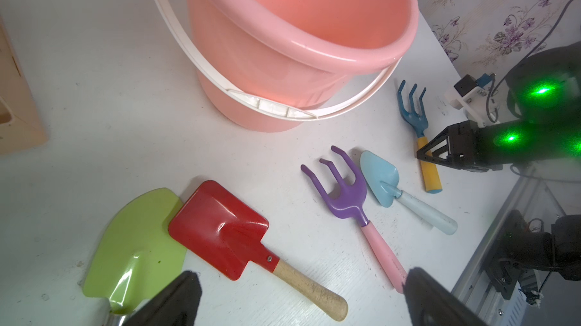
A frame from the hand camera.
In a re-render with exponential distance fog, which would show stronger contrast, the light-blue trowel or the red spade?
The red spade.
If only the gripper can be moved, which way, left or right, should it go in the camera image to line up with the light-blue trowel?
Right.
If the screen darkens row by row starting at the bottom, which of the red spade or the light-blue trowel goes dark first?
The red spade.
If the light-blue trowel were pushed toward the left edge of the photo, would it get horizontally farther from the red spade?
No.
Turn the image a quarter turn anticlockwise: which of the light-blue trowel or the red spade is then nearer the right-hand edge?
The red spade.
